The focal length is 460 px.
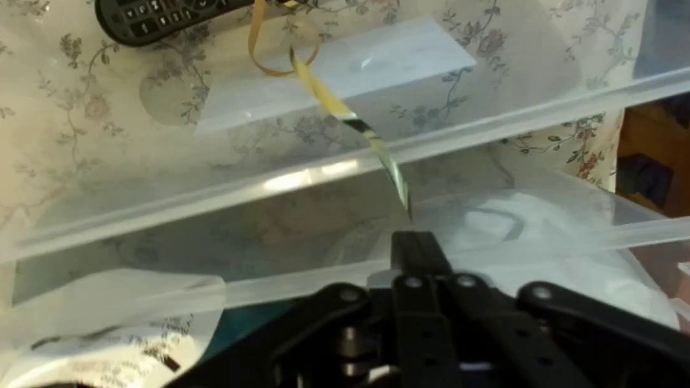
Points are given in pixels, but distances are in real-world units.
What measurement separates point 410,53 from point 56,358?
0.818 feet

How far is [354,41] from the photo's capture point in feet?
1.077

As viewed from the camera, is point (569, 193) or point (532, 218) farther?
point (569, 193)

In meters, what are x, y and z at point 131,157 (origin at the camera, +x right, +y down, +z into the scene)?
(-0.220, -0.037, 0.472)

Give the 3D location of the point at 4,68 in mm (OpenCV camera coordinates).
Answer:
(-311, -114, 417)

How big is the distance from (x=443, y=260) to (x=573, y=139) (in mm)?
407

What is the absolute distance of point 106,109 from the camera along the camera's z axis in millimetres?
445

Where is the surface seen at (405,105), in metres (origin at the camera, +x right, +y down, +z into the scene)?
(0.059, -0.087, 0.457)

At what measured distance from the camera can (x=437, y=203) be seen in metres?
0.357

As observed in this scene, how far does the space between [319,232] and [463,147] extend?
0.286 meters

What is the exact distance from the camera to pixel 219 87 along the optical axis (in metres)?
0.313

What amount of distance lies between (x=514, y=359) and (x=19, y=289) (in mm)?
355

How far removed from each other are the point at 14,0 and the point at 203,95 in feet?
0.558

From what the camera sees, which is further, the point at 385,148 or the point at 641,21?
the point at 641,21

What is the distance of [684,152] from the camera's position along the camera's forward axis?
1.471 feet

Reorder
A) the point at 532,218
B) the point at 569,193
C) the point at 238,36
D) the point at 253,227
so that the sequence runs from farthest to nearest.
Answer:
the point at 253,227 > the point at 238,36 > the point at 569,193 > the point at 532,218

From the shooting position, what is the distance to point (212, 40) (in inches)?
16.41

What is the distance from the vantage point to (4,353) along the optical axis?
0.767ft

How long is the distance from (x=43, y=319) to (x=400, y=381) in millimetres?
265

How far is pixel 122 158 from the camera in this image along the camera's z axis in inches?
18.55

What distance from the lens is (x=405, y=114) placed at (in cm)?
46.2

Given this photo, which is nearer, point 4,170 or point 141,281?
point 141,281

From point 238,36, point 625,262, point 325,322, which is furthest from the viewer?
point 238,36
